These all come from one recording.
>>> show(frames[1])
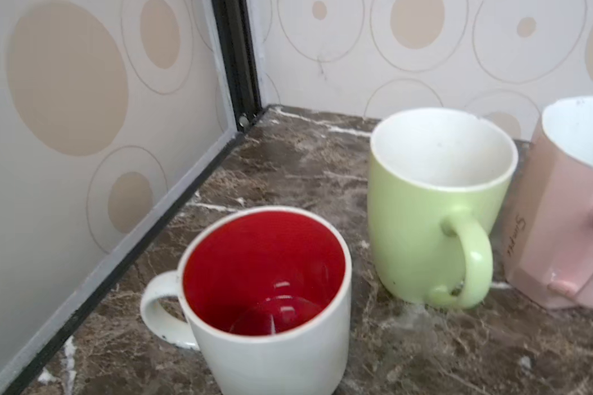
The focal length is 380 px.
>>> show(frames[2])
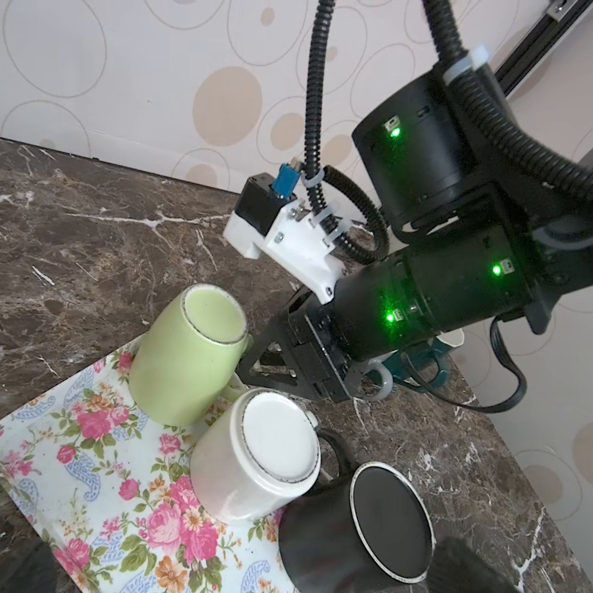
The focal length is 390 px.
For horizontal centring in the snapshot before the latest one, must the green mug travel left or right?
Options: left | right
left
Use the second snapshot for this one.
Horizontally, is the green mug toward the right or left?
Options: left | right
left
